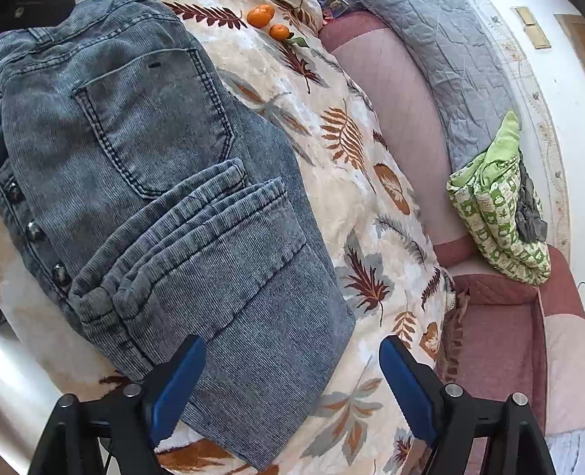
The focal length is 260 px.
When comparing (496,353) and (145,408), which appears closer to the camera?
(145,408)

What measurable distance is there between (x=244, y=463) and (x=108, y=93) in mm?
303

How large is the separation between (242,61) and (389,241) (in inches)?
13.98

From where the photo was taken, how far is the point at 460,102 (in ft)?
1.522

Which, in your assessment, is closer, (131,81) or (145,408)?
(145,408)

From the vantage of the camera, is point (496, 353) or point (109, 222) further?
point (496, 353)

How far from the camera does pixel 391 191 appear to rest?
49.4 centimetres

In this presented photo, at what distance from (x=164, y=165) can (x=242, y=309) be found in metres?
0.116

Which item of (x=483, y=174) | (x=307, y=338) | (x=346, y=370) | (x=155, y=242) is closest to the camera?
(x=155, y=242)

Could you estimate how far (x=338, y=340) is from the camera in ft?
0.762

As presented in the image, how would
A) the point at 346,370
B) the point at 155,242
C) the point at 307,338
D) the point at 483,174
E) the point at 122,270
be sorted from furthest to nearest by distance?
the point at 483,174 > the point at 346,370 > the point at 307,338 > the point at 155,242 > the point at 122,270

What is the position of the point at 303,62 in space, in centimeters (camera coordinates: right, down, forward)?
(2.1, -31.7, 38.3)

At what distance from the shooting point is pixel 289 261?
212 mm

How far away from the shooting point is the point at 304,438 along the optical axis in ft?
0.643

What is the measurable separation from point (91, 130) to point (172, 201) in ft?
0.255

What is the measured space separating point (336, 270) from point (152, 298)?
21.4 centimetres

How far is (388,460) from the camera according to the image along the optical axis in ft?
0.945

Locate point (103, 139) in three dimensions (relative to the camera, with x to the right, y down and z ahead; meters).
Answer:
(-0.120, -0.067, 0.123)

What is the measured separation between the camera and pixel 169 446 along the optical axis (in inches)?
4.81

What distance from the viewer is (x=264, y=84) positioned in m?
0.287

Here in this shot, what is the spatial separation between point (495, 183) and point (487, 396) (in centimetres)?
53.1

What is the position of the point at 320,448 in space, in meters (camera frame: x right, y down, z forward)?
(0.031, 0.225, 0.205)

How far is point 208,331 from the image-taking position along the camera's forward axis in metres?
0.154
